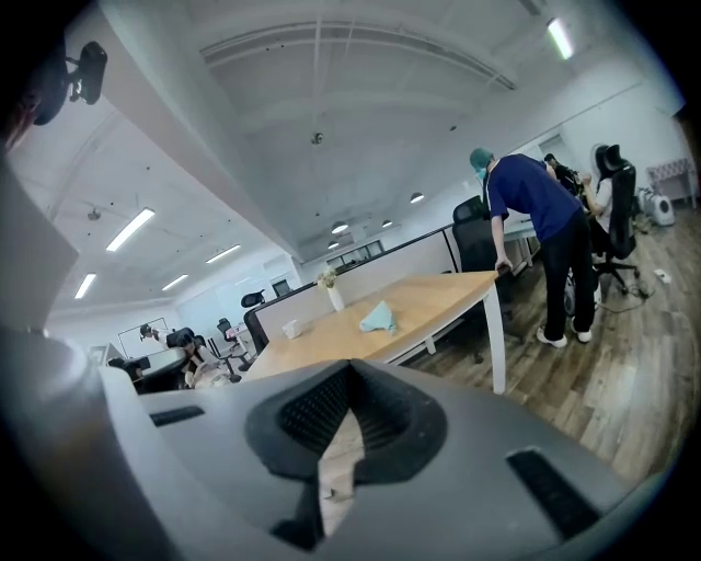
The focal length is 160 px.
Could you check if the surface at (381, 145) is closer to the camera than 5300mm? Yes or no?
Yes
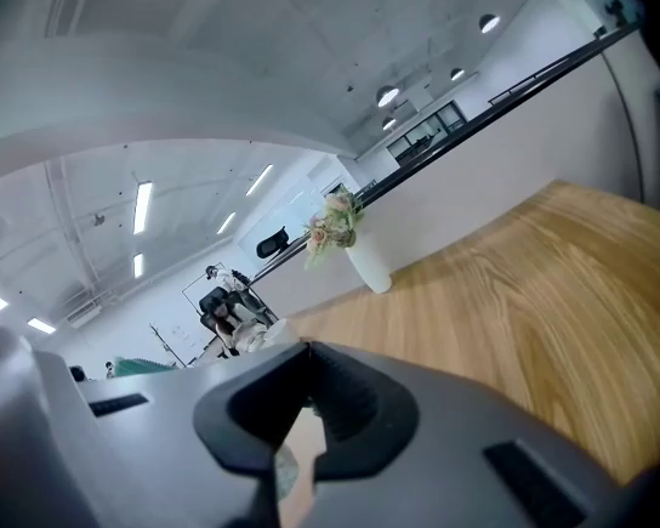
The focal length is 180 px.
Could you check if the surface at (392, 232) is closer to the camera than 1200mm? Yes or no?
Yes
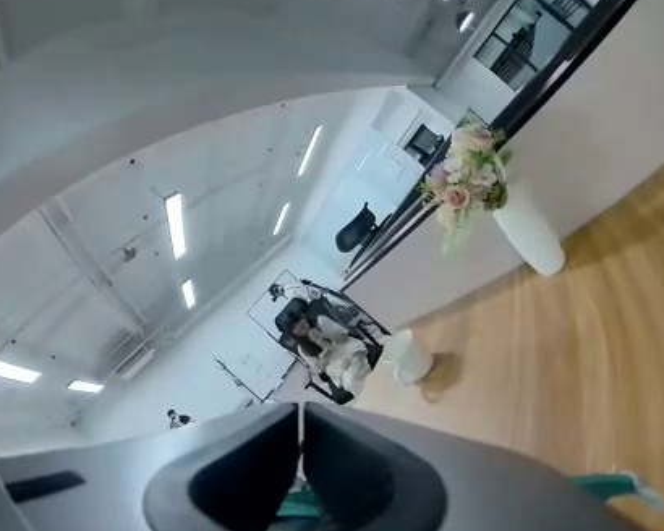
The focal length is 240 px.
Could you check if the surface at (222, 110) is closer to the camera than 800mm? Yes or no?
No
